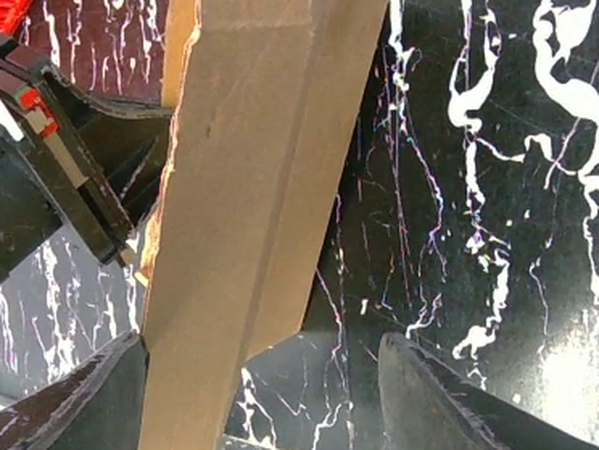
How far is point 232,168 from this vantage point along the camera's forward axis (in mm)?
154

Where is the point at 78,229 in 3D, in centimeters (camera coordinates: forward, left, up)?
(26.7, 9.5, -0.2)

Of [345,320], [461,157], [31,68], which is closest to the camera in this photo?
[31,68]

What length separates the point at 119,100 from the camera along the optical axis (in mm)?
306

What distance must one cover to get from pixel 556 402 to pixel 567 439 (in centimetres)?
18.7

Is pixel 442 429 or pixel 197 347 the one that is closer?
pixel 442 429

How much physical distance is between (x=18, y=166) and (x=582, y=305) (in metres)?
0.23

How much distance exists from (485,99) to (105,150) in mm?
170

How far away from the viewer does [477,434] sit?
8.6 centimetres

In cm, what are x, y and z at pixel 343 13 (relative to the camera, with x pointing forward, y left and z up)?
(26.0, -1.7, 8.4)

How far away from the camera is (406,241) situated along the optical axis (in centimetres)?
30.1

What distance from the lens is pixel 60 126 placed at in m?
0.25

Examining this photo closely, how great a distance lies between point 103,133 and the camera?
289 mm

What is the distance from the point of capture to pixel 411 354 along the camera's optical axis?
0.415ft

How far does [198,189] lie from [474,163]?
16.2 centimetres

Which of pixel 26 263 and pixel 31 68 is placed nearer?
pixel 31 68

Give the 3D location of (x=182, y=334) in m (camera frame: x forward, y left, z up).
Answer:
(0.163, 0.031, -0.029)

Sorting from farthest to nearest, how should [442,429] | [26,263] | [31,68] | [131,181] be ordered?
[26,263] → [131,181] → [31,68] → [442,429]

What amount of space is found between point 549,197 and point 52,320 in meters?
0.47

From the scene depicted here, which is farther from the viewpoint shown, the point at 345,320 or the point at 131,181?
the point at 345,320

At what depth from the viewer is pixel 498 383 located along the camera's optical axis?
0.27 metres

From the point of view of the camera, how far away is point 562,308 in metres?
0.25

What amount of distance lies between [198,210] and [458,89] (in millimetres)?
168
